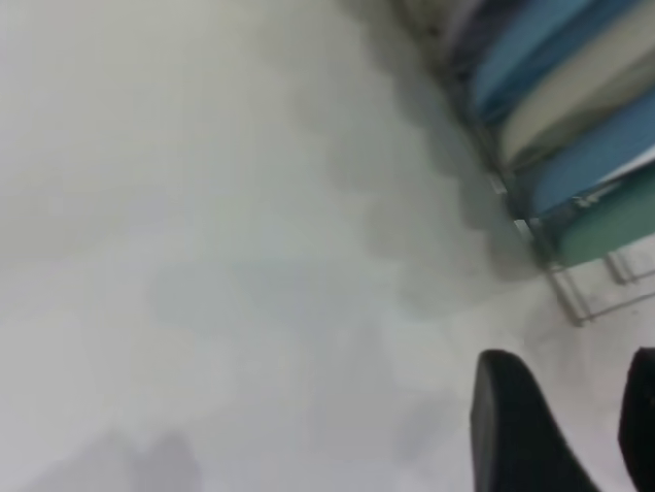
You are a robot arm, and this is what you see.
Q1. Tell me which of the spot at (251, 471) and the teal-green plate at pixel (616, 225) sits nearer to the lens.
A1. It's the spot at (251, 471).

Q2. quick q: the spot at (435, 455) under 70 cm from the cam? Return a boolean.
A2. True

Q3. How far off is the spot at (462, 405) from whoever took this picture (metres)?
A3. 0.332 m or so.

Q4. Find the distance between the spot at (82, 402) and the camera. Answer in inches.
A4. It's 8.4 in away.

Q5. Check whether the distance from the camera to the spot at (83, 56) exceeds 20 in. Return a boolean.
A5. False

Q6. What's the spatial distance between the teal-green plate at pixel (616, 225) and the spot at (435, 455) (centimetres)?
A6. Estimated: 16.2 cm.

